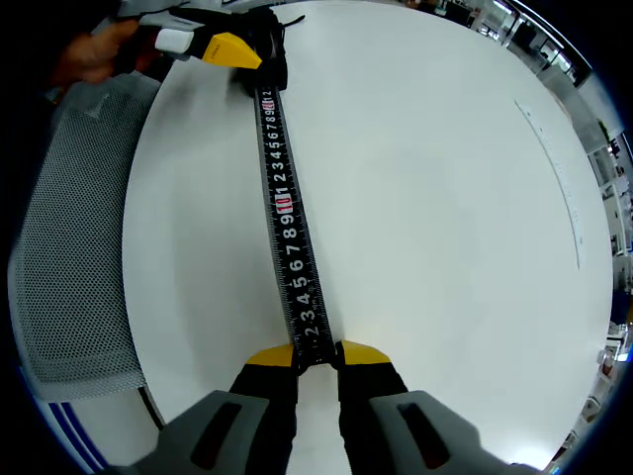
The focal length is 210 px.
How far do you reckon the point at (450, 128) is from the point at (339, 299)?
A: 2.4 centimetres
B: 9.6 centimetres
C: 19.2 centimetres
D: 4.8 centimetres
C: 19.2 centimetres
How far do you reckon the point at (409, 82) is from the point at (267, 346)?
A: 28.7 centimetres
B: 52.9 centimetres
A: 28.7 centimetres
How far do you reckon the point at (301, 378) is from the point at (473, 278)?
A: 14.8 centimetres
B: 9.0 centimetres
A: 14.8 centimetres
